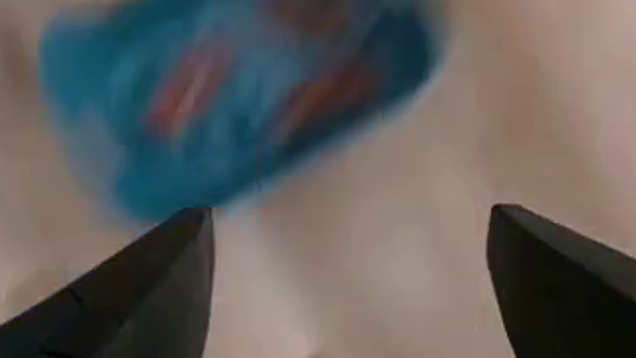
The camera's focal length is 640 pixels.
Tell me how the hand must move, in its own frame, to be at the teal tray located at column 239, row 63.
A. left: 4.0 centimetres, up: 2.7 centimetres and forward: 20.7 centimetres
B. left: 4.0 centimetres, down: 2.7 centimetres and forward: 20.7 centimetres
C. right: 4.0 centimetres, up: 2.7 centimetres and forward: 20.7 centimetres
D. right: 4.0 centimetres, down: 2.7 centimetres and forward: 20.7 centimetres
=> B. left: 4.0 centimetres, down: 2.7 centimetres and forward: 20.7 centimetres
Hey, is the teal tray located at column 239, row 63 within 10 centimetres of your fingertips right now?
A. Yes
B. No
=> B. No
